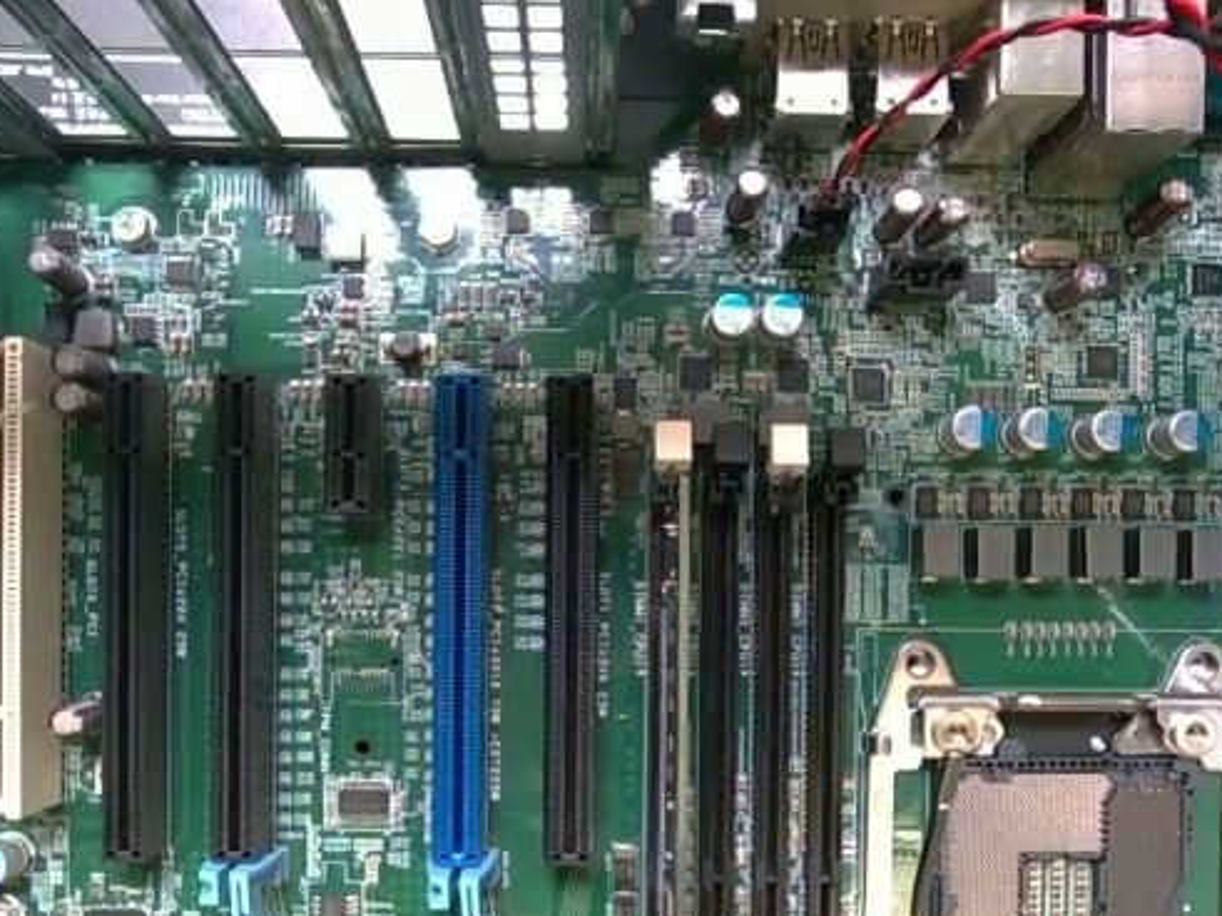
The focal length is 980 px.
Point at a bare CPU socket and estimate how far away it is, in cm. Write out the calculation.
Position in the image: (1061, 892)
Endpoints: (939, 906), (1178, 911)
Apparent span = √((1178 − 939)² + (911 − 906)²) = 239 px
Physical span ≈ 4.7 cm
Distance from the camera = focal length × physical span ÷ apparent span = 980 × 4.7 ÷ 239 = 19.3 cm
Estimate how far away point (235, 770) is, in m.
0.18
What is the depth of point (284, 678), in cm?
18.8
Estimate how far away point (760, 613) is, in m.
0.19
